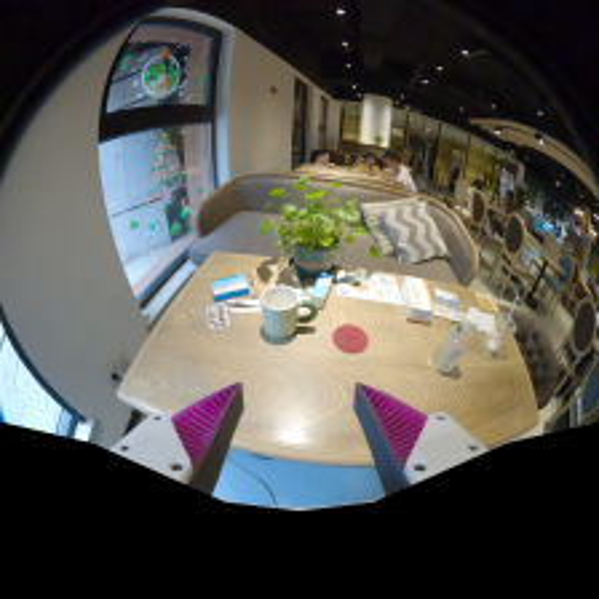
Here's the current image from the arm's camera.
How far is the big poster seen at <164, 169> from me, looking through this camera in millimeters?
1093 millimetres
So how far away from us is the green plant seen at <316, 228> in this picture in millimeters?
618 millimetres
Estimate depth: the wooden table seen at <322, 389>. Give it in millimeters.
450 millimetres
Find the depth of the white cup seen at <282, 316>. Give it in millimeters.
500 millimetres
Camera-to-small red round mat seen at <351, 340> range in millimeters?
550 millimetres
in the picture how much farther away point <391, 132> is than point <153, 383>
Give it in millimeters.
4003 millimetres
